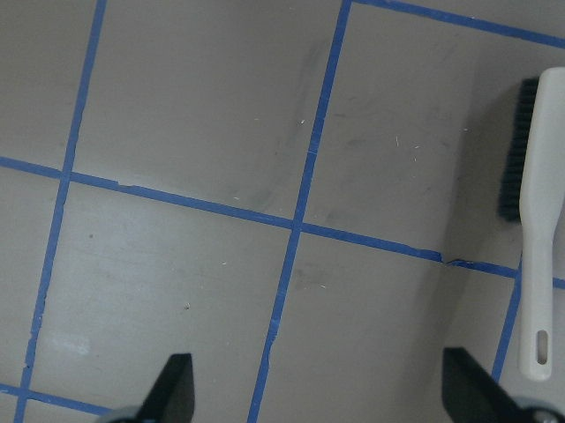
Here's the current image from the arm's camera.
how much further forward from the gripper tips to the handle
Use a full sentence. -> Measured along the approach axis, the fingertips are short of the handle by 17.9 cm.
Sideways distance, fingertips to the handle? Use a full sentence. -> The lateral move that lines the hand up with the handle is 19.8 cm right.
